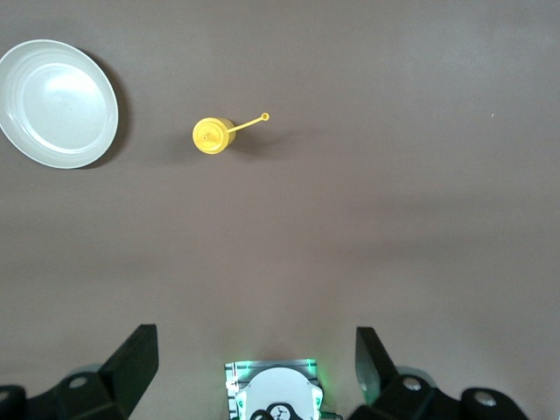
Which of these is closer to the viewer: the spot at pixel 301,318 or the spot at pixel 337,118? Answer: spot at pixel 337,118
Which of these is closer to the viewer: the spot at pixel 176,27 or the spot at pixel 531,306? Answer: spot at pixel 176,27
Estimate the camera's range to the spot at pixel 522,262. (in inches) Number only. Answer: 26.4
